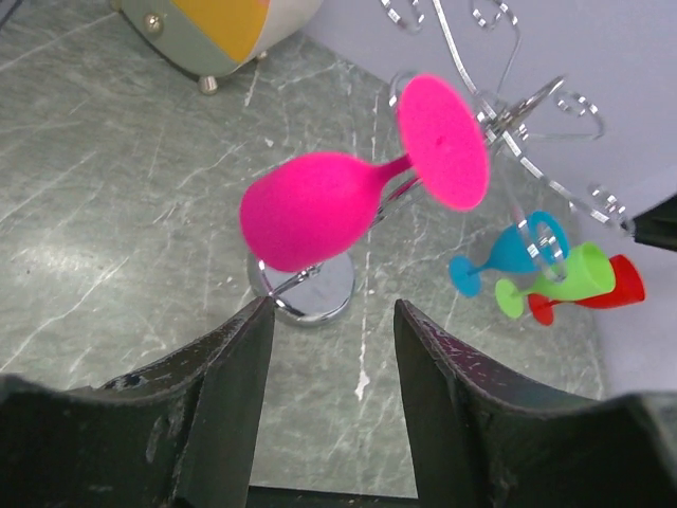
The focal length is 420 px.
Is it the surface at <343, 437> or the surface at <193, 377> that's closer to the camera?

the surface at <193, 377>

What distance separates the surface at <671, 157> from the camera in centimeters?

around 88.4 centimeters

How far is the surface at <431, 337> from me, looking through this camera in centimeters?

around 10.7 centimeters

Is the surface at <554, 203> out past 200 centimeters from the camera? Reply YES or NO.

NO

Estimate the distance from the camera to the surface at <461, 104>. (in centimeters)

around 23.8 centimeters

